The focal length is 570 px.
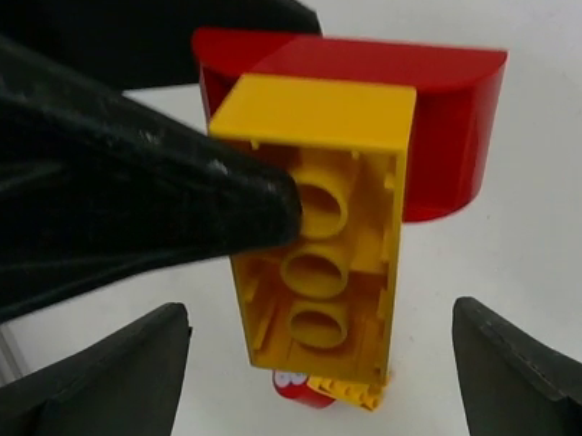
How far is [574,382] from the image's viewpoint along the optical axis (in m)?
0.084

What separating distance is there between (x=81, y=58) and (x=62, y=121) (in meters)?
0.062

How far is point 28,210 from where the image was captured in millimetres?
93

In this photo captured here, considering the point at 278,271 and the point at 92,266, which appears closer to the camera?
the point at 92,266

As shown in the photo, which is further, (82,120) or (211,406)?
(211,406)

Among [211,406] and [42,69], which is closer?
[42,69]

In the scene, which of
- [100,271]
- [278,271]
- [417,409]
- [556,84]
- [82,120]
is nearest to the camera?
[82,120]

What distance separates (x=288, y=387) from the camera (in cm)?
37.3

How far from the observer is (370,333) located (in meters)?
0.120

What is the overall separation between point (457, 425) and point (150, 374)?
28.4 cm

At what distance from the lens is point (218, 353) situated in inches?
17.69

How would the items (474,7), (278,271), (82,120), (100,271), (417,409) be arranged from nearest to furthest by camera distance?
(82,120)
(100,271)
(278,271)
(417,409)
(474,7)

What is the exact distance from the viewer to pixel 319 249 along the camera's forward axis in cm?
10.4

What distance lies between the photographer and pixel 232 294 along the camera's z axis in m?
0.465

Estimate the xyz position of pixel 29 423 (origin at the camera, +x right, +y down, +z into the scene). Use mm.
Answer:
(-35, 27, 77)

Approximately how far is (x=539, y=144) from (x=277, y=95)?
0.351 metres

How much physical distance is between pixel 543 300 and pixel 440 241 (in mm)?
83

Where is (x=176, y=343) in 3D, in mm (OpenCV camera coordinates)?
(-28, 31, 140)

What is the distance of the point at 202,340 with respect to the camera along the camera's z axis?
0.461 meters

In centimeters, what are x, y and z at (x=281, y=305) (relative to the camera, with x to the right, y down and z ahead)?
(-0.2, 2.0, 12.8)

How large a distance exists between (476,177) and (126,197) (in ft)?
0.226

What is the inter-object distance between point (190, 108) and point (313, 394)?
12.57 inches

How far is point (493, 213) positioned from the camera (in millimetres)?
393
